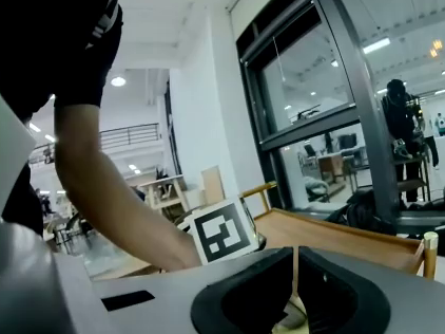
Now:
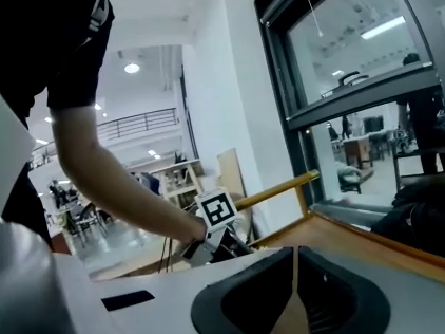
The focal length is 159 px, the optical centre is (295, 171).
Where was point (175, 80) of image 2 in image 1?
[159, 96]
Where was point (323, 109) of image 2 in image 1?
[289, 135]
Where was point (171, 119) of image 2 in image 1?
[153, 135]
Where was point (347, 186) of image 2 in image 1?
[315, 197]
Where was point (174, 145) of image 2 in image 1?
[155, 160]
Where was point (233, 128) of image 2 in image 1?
[217, 149]
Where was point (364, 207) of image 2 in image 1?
[322, 212]
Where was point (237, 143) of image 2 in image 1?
[220, 161]
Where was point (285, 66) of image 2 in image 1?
[259, 99]
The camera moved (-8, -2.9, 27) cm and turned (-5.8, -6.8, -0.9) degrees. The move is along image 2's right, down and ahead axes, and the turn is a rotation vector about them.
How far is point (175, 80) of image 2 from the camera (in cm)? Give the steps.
Same point in image 1: (159, 96)
Lens distortion: too large to triangulate
Depth by eye ≈ 470.3 cm
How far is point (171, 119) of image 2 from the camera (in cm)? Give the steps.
Same point in image 1: (153, 135)
Lens distortion: too large to triangulate
Depth by eye ≈ 520.6 cm
